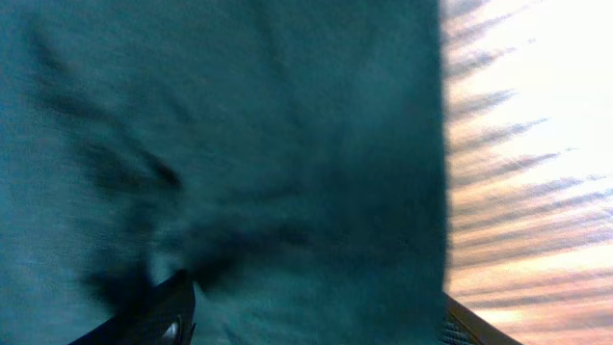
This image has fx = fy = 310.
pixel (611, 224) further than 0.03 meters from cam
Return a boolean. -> True
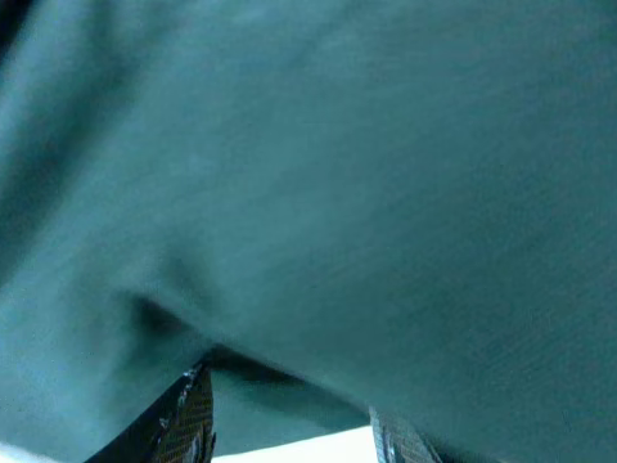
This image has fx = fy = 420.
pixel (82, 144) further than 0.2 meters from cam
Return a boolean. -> False
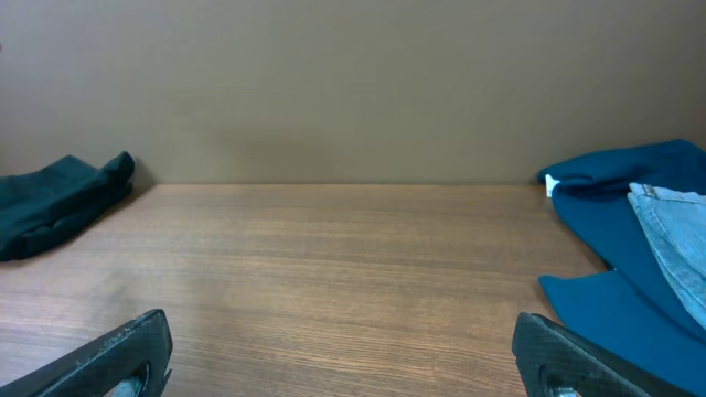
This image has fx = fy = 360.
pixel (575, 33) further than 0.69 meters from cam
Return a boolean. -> False
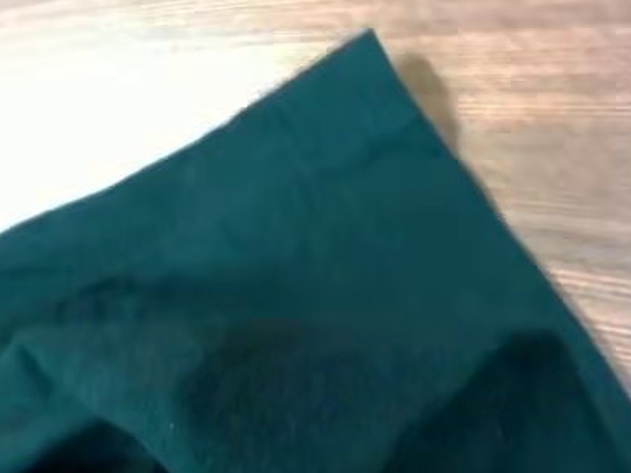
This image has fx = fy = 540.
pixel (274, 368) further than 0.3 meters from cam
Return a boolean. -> False
